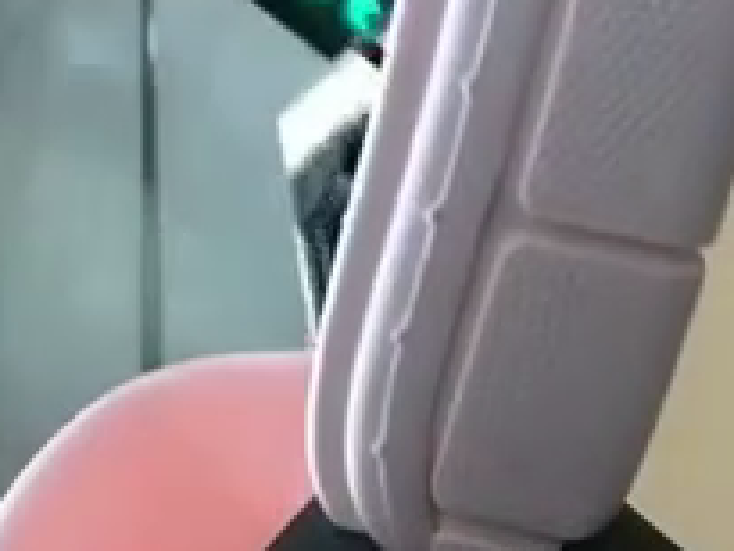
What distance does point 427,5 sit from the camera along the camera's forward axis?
0.084m

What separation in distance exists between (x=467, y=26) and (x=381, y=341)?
0.94 inches

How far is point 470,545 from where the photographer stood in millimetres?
89

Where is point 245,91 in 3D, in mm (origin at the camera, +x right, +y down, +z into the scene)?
(-326, -491, 3146)

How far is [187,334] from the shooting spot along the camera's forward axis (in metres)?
2.749

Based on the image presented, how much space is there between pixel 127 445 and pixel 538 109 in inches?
3.27

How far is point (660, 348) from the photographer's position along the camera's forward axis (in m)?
0.086

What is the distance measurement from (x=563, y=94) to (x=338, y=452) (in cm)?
3.3

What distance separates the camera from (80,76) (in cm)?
420.4

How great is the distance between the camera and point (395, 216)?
8.7 cm

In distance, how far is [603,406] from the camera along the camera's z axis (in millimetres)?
87

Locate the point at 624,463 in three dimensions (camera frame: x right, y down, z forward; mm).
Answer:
(20, 14, 89)

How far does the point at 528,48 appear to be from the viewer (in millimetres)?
81

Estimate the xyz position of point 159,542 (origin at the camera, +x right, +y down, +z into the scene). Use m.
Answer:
(-0.025, 0.033, 0.141)

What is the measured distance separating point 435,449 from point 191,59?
3.551 metres

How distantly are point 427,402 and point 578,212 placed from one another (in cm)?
1.8

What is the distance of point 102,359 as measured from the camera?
9.867 ft
